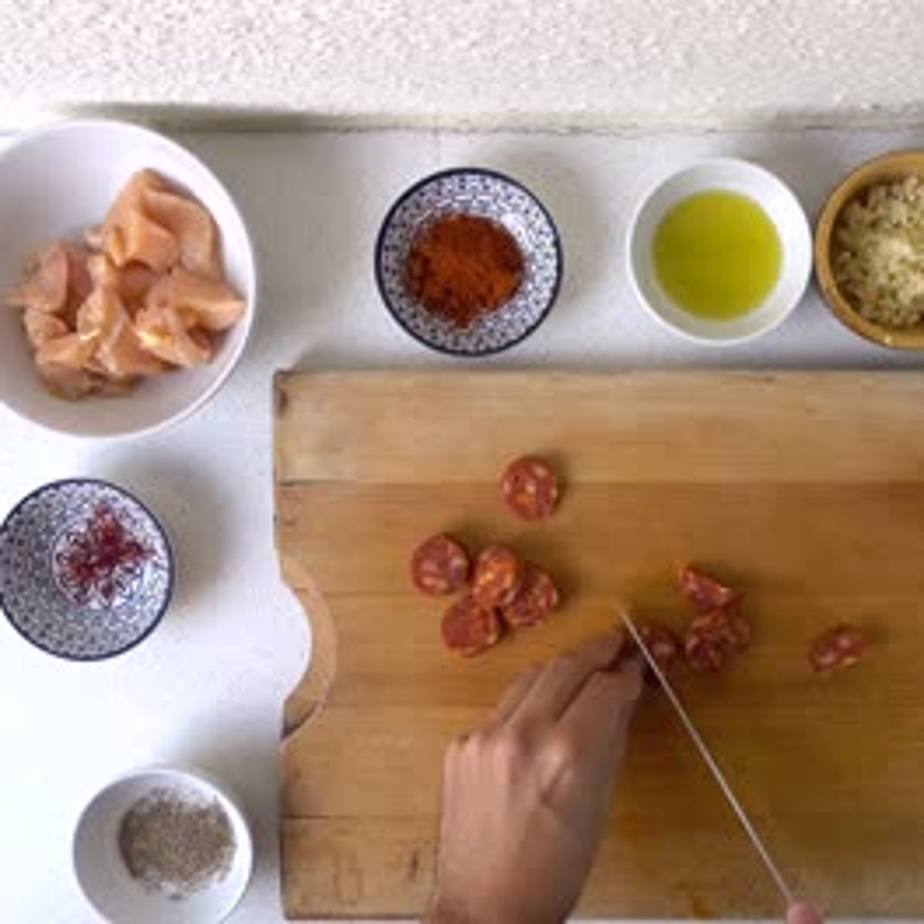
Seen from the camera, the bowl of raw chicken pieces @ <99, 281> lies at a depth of 0.846 meters.
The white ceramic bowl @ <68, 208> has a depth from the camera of 0.864 meters.
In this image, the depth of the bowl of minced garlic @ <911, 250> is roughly 0.848 meters.
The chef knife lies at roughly 0.876 meters from the camera.
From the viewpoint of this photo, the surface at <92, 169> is 0.856 meters away.
